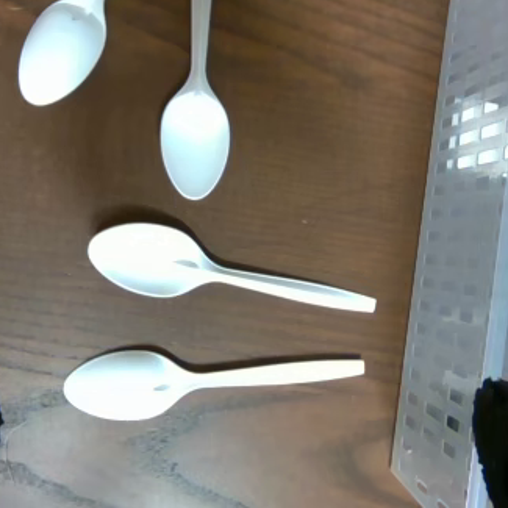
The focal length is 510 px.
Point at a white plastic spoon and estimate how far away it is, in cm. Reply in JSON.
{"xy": [64, 41], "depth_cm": 26.1}
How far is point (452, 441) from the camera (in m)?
0.251
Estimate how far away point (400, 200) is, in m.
0.309
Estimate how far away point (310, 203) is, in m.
0.296
